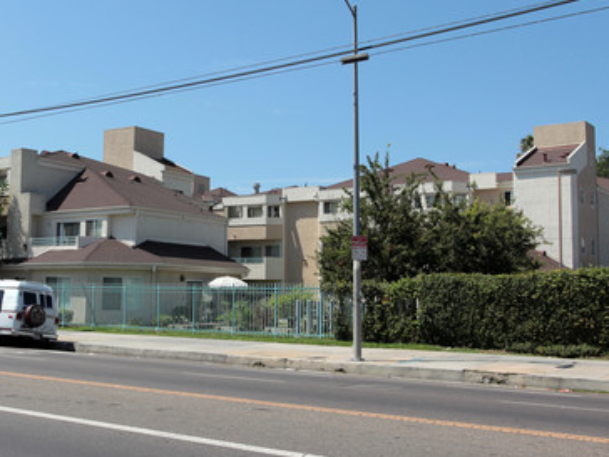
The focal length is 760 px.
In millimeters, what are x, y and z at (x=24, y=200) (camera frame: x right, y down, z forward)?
(-15392, -1591, 40194)

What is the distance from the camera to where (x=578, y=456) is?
7.77 metres

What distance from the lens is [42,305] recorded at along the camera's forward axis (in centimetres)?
2293

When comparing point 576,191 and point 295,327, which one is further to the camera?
point 576,191

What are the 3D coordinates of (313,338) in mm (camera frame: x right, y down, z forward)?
(281, 3584, 24655)

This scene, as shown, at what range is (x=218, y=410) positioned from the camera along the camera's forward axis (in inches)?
392

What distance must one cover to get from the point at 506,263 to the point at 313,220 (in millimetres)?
27870

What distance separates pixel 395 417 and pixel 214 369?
8.08 meters

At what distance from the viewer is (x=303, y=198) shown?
183ft

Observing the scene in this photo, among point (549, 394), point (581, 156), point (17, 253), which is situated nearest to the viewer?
point (549, 394)

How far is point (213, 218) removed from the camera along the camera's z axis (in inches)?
1742

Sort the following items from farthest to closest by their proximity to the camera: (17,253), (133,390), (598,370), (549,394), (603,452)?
(17,253), (598,370), (549,394), (133,390), (603,452)

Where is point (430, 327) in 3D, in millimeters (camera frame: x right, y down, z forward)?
(3681, 2920, 22868)

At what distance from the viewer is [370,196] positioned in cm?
2802

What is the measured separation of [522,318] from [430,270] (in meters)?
6.76

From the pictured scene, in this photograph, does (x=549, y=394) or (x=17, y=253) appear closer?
(x=549, y=394)

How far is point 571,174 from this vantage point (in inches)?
1823

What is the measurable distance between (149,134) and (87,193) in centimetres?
1764

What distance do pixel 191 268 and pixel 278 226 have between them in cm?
1800

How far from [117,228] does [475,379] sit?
26.6 meters

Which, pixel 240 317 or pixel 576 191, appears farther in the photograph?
pixel 576 191

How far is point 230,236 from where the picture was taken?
56377mm

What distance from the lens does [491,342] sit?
21786 mm
